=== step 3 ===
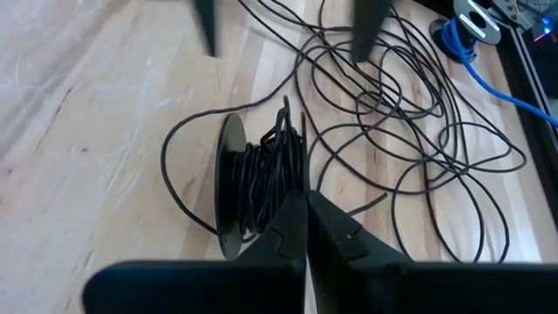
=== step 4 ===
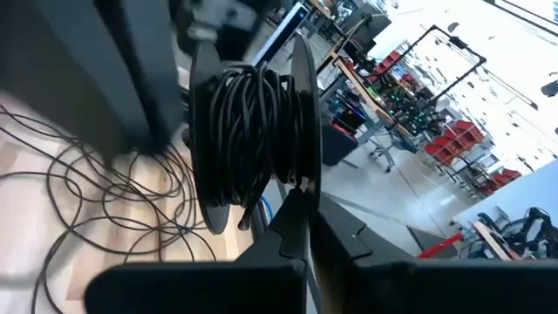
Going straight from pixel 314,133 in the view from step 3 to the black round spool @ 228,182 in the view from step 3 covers 10.1 centimetres.
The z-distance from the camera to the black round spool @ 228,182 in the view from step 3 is 12.5 centimetres.
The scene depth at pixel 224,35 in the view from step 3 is 22.0 centimetres.
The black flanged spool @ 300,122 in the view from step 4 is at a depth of 10.7 centimetres.
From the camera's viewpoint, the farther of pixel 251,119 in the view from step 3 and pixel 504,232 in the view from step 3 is pixel 504,232 in the view from step 3.
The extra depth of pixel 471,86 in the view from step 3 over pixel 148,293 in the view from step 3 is 27.5 centimetres.
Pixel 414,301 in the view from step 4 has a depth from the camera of 3.6 centimetres.
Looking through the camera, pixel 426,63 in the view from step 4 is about 346.1 centimetres away.
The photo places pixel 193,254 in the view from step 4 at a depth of 34.9 centimetres.
